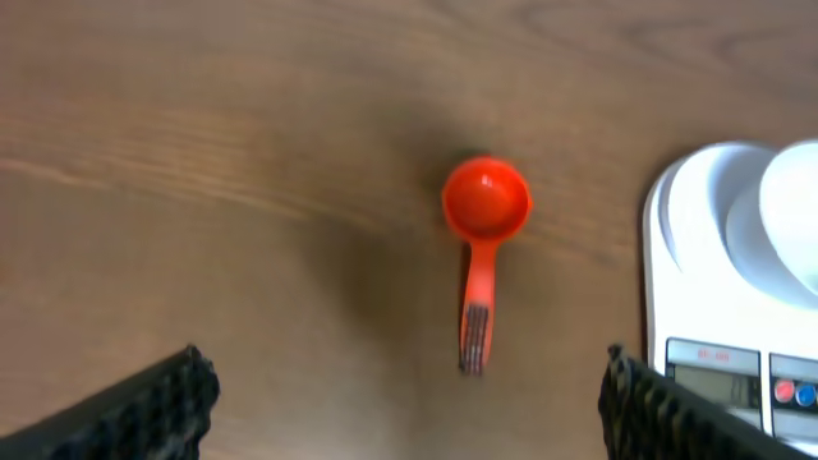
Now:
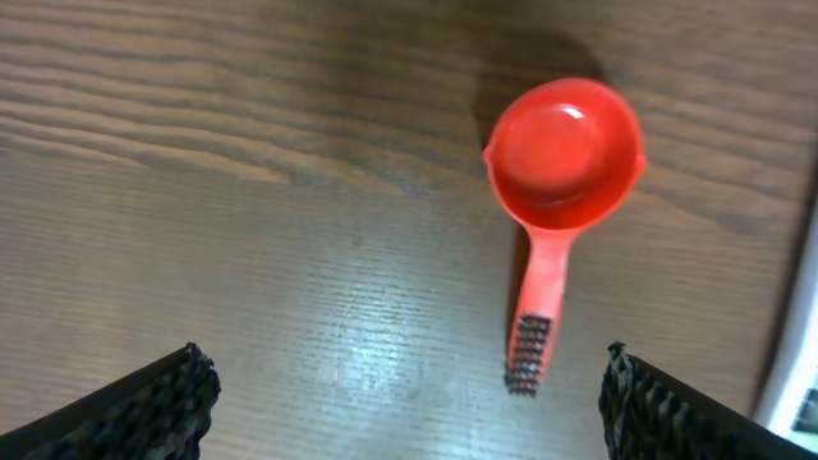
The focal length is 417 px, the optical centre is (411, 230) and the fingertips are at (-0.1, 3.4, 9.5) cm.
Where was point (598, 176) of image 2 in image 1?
[507, 215]
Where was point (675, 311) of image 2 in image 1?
[572, 312]
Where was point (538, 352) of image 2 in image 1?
[482, 336]
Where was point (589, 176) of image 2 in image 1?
[502, 214]
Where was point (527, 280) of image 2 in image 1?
[470, 278]
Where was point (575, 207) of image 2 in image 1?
[496, 229]
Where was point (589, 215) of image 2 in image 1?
[505, 233]
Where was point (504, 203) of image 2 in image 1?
[453, 224]
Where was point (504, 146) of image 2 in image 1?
[452, 191]
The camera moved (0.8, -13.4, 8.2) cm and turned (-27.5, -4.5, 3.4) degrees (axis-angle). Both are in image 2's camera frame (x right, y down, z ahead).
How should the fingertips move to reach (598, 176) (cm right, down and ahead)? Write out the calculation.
Same point in image 1: (507, 215)
Lens distortion: small
Without the rotation = (507, 215) rotated by (27.5, 4.5, -3.4) degrees = (553, -18)
Disparity in y = -18 - 176 = -194 px
Pixels from centre = -18 - 230 = -248 px
Depth = (focal length · move down - pixels from centre · move ahead) / disparity = (417 · (-13.4) - (-248) · 8.2) / (-194) = (-5587.8 - (-2033.6)) / (-194) = -3554.2 / (-194) = 18.3 cm
Right of the camera = (x - centre x) · depth / focal length = (598 - 411) · 18.3 / 417 = 8.2 cm
Down from the camera = (y - centre y) · depth / focal length = (176 - 230) · 18.3 / 417 = -2.4 cm
From the fingertips = (right, down, depth) - fingertips = (8.2, -2.4, 18.3) - (-0.1, 3.4, 9.5) = (8.3, -5.8, 8.8) cm
Is that point where the fingertips would close? no
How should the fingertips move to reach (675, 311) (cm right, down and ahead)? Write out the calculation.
Same point in image 1: (572, 312)
Lens distortion: small
Without the rotation = (572, 312) rotated by (27.5, 4.5, -3.4) degrees = (615, 95)
Disparity in y = 95 - 311 = -216 px
Pixels from centre = 95 - 230 = -135 px
Depth = (focal length · move down - pixels from centre · move ahead) / disparity = (417 · (-13.4) - (-135) · 8.2) / (-216) = (-5587.8 - (-1107)) / (-216) = -4480.8 / (-216) = 20.7 cm
Right of the camera = (x - centre x) · depth / focal length = (675 - 411) · 20.7 / 417 = 13.1 cm
Down from the camera = (y - centre y) · depth / focal length = (311 - 230) · 20.7 / 417 = 4.0 cm
From the fingertips = (right, down, depth) - fingertips = (13.1, 4.0, 20.7) - (-0.1, 3.4, 9.5) = (13.2, 0.6, 11.2) cm
Is that point where the fingertips would close? no
